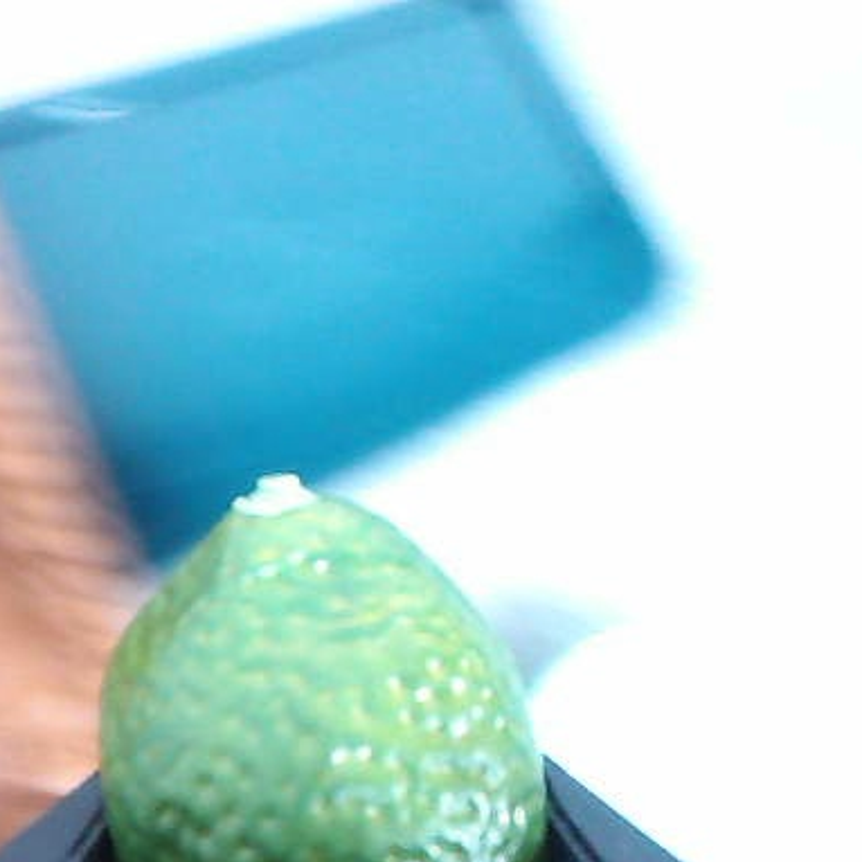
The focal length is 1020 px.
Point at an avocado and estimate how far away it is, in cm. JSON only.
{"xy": [329, 788], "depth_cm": 8.9}
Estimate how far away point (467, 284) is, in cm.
37.5
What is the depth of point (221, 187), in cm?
35.5
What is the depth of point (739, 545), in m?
0.382
